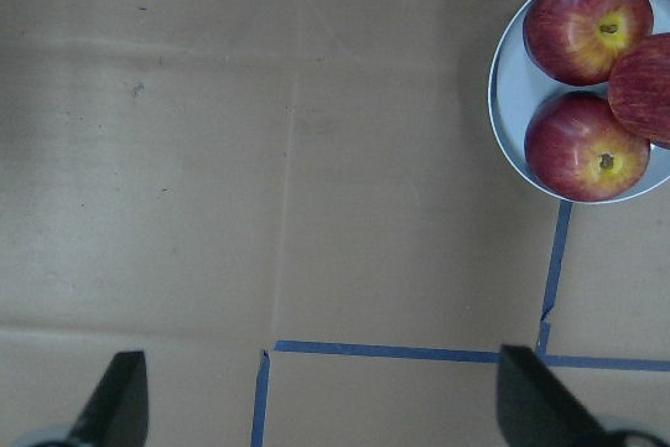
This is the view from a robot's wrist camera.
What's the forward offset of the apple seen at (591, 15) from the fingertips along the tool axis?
About 23.2 cm, forward only.
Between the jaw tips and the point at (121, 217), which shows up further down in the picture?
In the picture, the jaw tips appear further down.
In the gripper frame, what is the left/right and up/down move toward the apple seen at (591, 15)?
You'd move 19.2 cm to the right and 12.7 cm up.
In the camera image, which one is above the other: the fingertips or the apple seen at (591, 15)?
The apple seen at (591, 15) appears above the fingertips in the camera image.
